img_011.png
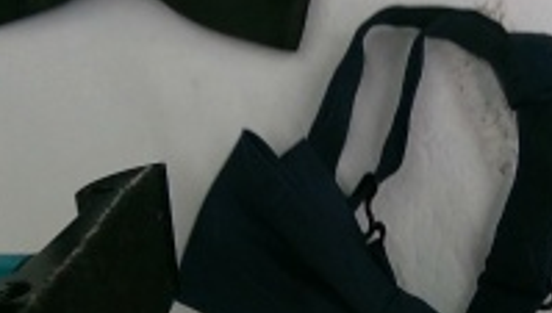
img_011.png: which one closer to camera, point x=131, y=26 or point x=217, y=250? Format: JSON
{"answer": "point x=217, y=250"}
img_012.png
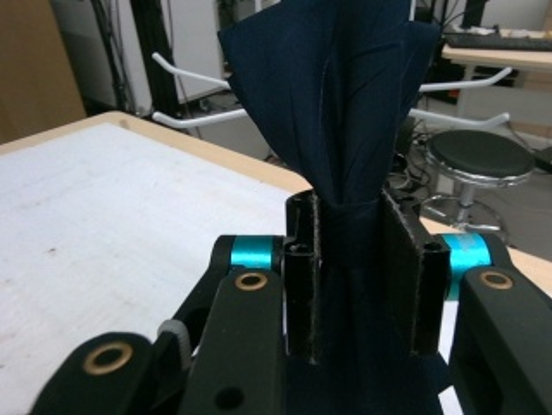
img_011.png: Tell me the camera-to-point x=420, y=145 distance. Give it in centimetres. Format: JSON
{"answer_cm": 16.6}
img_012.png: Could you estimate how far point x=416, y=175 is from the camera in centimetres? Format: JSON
{"answer_cm": 179.4}
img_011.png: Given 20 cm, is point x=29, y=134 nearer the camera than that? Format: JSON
{"answer": true}
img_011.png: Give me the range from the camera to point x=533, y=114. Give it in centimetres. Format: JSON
{"answer_cm": 15.2}
